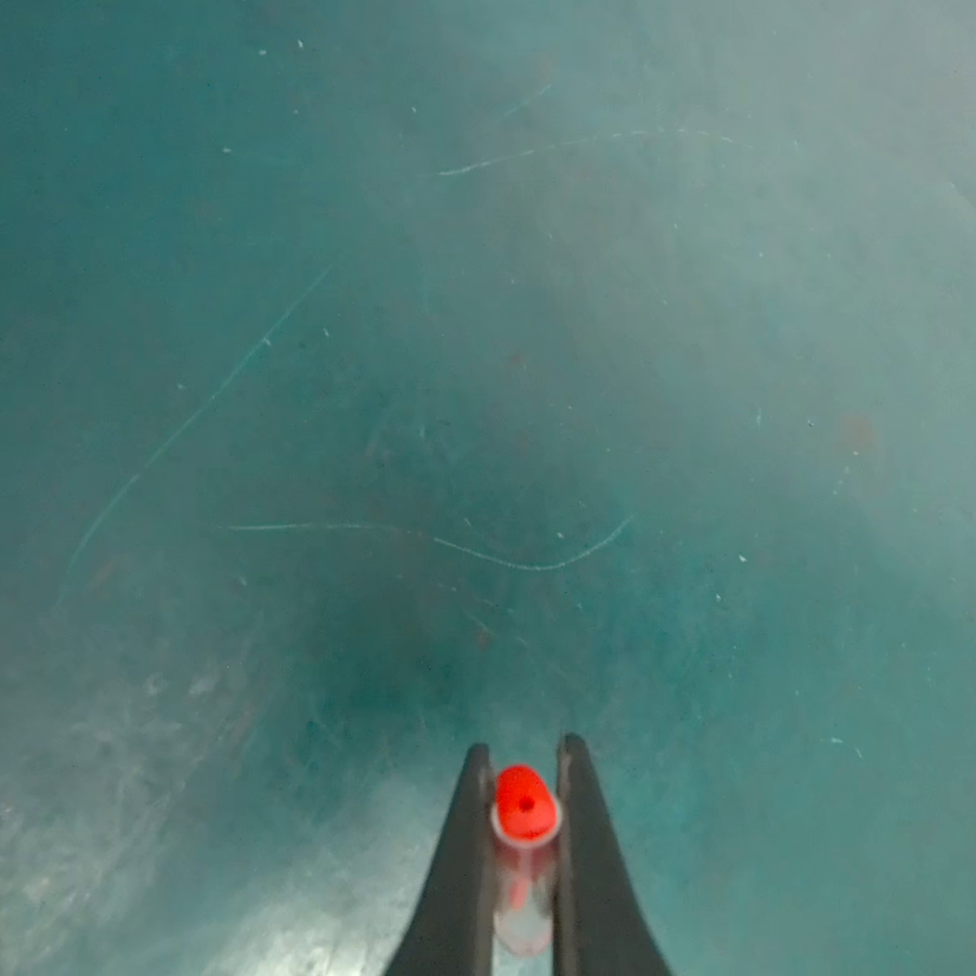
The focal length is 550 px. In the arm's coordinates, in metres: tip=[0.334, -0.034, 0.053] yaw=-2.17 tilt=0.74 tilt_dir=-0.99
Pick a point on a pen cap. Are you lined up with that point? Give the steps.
Pen cap: pixel (525, 806)
Where the gripper would land if lowered vertically: (457, 727)
Gap right in the image ≈ -0.004 m
Gap up in the image ≈ 0.003 m
Image right, in the arm's axes = (cos(yaw), sin(yaw)) = (cos(-2.17), sin(-2.17)) = (-0.564, -0.826)
Image up, in the arm's axes = (-sin(yaw), cos(yaw)) = (0.826, -0.564)
Move = gap right × image right + gap up × image up = -0.004 × (-0.564, -0.826) + 0.003 × (0.826, -0.564) = (0.005, 0.002) m
New position = tip + move = (0.334, -0.034) + (0.005, 0.002) = (0.339, -0.032) m
Length of the move = √(0.005² + 0.002²) = 0.005 m
Lined up (within 0.02 m)? 0.005 < 0.02, so yes
